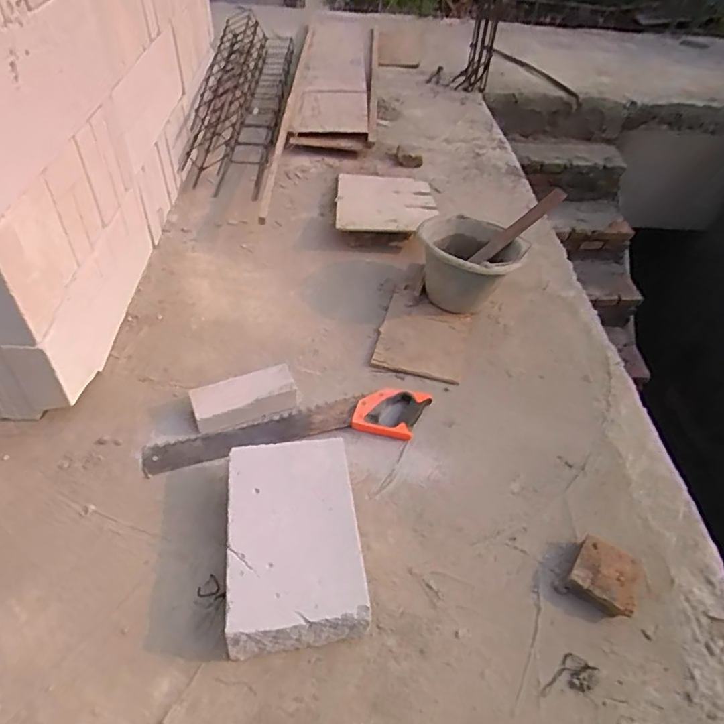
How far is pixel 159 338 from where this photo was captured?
4.009ft

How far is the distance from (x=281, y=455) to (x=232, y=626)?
28.8 centimetres

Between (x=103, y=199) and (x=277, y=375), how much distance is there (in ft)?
1.75

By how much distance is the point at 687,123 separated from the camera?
215.0 cm

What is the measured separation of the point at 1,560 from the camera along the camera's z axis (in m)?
0.84

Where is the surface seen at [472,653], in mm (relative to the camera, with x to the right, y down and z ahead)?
(161, 422, 766)

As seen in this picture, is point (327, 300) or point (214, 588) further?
point (327, 300)

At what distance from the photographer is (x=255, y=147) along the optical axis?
1.91 m

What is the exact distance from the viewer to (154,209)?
1.45 meters

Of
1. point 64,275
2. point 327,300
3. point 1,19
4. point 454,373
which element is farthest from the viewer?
point 327,300

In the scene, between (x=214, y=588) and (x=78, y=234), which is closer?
(x=214, y=588)

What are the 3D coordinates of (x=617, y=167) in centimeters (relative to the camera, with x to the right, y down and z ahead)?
(104.0, -79.2, 214.7)

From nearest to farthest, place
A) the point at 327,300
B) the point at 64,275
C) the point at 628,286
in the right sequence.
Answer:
the point at 64,275 < the point at 327,300 < the point at 628,286

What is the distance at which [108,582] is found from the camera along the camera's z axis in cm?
82.4

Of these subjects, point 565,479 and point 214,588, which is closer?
point 214,588

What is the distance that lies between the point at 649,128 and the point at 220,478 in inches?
89.84

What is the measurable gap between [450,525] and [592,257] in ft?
5.88

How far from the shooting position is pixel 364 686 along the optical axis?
2.439 feet

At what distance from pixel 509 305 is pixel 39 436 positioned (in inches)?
42.65

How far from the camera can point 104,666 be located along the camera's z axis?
0.74 meters

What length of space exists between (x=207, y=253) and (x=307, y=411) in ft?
2.05

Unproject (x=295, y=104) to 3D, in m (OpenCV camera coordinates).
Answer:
(-0.268, -1.036, 2.123)

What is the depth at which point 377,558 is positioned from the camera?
0.88 meters
